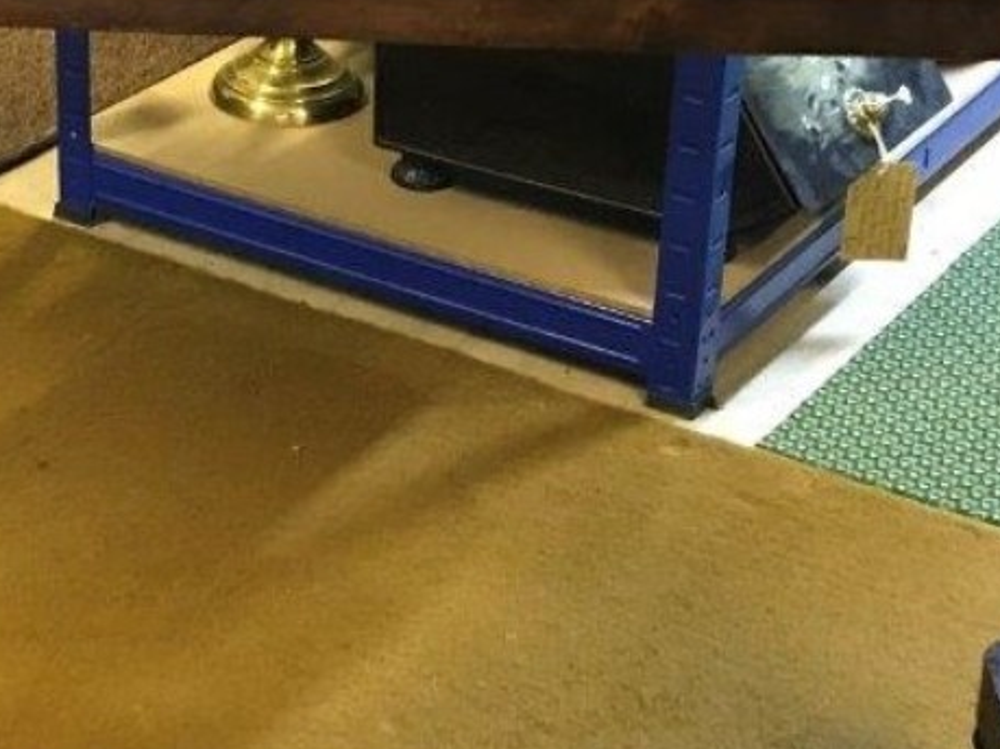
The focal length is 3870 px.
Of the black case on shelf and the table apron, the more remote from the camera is the black case on shelf.
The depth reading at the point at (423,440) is 7 feet.
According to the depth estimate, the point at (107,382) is 7 feet from the camera.
